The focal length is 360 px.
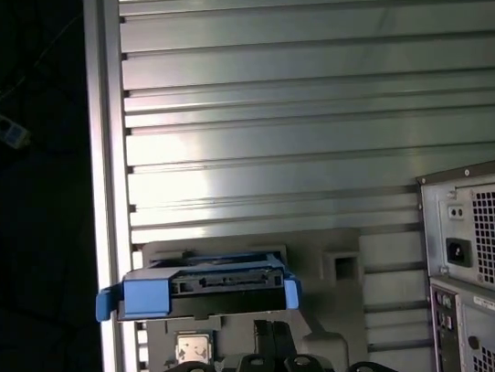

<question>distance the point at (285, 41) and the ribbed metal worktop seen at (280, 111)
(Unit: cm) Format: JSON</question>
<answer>{"answer_cm": 7.5}</answer>
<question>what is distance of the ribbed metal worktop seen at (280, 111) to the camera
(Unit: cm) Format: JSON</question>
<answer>{"answer_cm": 37.8}</answer>
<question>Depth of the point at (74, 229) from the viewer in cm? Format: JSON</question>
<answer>{"answer_cm": 119.1}</answer>
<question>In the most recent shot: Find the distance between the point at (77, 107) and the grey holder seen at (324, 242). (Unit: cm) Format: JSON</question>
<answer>{"answer_cm": 112.3}</answer>
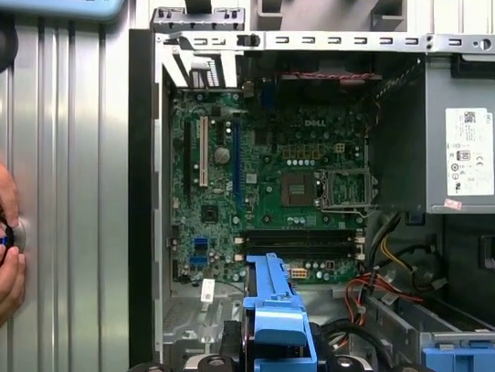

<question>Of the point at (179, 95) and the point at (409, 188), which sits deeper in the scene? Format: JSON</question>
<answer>{"answer": "point at (179, 95)"}</answer>
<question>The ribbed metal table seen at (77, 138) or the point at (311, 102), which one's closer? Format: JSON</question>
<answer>{"answer": "point at (311, 102)"}</answer>
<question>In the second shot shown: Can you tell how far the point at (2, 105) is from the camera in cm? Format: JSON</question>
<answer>{"answer_cm": 47.5}</answer>
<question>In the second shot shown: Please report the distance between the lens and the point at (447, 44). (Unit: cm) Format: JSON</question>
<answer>{"answer_cm": 30.6}</answer>
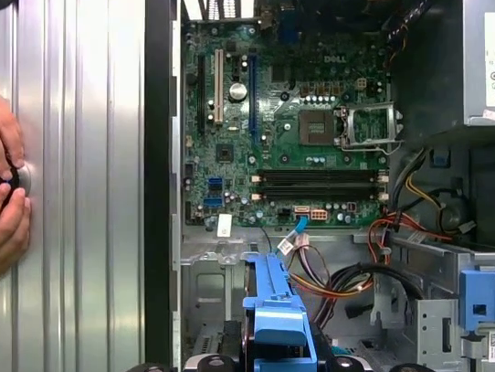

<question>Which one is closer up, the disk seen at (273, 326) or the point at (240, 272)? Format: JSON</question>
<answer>{"answer": "disk seen at (273, 326)"}</answer>
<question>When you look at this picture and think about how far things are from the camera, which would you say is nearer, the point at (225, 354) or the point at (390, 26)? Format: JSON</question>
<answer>{"answer": "point at (225, 354)"}</answer>
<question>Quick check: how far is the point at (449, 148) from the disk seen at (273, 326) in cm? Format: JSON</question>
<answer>{"answer_cm": 40.8}</answer>
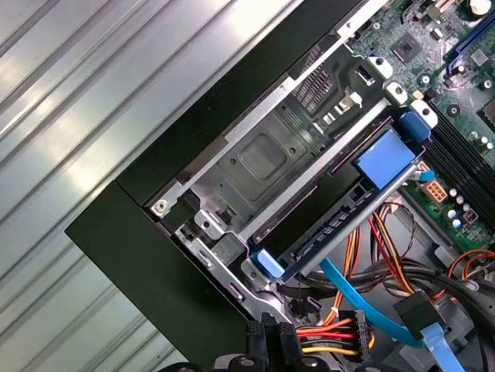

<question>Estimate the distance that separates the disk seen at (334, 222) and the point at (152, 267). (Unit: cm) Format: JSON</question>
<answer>{"answer_cm": 9.8}</answer>
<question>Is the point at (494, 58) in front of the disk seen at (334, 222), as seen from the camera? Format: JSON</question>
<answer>{"answer": false}</answer>
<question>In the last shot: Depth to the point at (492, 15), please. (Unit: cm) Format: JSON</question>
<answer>{"answer_cm": 33.1}</answer>
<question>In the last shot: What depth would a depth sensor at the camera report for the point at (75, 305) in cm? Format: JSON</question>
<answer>{"answer_cm": 34.6}</answer>
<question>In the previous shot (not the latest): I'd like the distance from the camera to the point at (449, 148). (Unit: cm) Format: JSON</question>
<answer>{"answer_cm": 43.5}</answer>
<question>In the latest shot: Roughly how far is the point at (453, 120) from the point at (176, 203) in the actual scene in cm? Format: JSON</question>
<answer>{"answer_cm": 28.1}</answer>
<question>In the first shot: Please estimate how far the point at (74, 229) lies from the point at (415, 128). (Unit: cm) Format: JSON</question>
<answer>{"answer_cm": 112.3}</answer>
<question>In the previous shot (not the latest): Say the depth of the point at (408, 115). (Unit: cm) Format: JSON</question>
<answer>{"answer_cm": 39.7}</answer>
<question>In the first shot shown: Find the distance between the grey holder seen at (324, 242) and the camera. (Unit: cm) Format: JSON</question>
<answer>{"answer_cm": 36.4}</answer>
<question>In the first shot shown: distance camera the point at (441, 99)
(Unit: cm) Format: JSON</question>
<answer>{"answer_cm": 38.0}</answer>
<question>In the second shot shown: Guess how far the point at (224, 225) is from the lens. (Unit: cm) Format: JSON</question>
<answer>{"answer_cm": 45.3}</answer>
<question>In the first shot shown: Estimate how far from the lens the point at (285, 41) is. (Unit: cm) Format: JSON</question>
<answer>{"answer_cm": 38.4}</answer>
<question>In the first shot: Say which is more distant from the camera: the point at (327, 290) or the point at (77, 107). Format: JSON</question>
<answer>{"answer": "point at (77, 107)"}</answer>
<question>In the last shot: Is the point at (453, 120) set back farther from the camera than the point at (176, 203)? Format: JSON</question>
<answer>{"answer": true}</answer>
